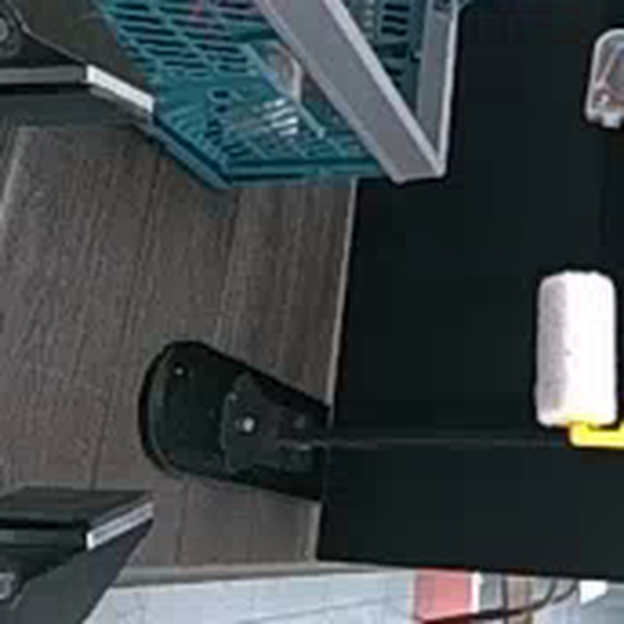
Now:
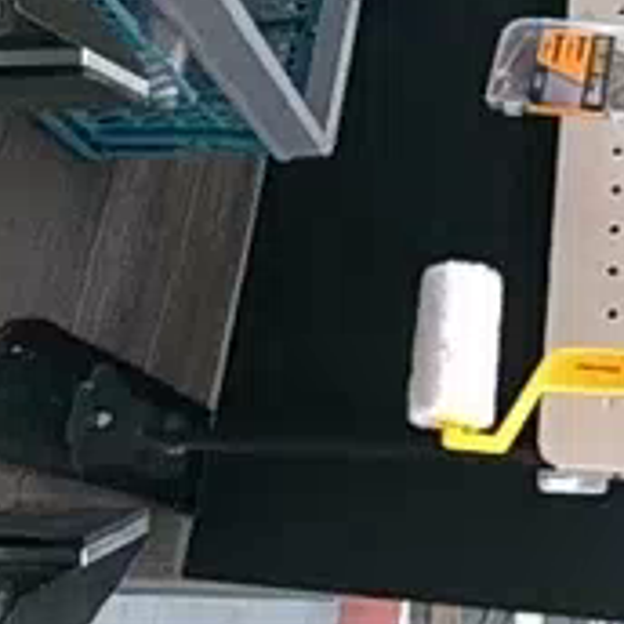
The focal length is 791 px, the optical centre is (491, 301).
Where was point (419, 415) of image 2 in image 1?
[547, 415]
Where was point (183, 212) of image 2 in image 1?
[294, 225]
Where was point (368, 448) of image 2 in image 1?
[483, 439]
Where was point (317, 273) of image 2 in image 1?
[416, 272]
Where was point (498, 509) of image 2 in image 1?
[602, 490]
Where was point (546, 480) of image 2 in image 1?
out of view
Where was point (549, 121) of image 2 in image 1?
out of view
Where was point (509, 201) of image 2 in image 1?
[597, 195]
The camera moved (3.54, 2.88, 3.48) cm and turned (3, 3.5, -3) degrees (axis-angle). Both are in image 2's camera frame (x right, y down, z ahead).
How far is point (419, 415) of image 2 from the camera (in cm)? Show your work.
Same point in image 1: (547, 415)
Lens distortion: small
Without the rotation = (547, 415) rotated by (-3, -3.5, 3) degrees = (492, 459)
Shift in x = 492 − 419 = 73 px
Pixels from centre = 492 − 491 = 1 px
Depth = (focal length × move right − pixels from centre × move ahead) ÷ shift = (791 × 3.54 − 1 × 3.48) ÷ 73 = (2800.14 − 3.48) ÷ 73 = 2796.66 ÷ 73 = 38.3 cm
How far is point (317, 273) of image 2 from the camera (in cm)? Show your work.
Same point in image 1: (416, 272)
Lens distortion: small
Without the rotation = (416, 272) rotated by (-3, -3.5, 3) degrees = (368, 308)
Shift in x = 368 − 317 = 51 px
Pixels from centre = 368 − 491 = -123 px
Depth = (focal length × move right − pixels from centre × move ahead) ÷ shift = (791 × 3.54 − (-123) × 3.48) ÷ 51 = (2800.14 − (-428.04)) ÷ 51 = 3228.18 ÷ 51 = 63.3 cm
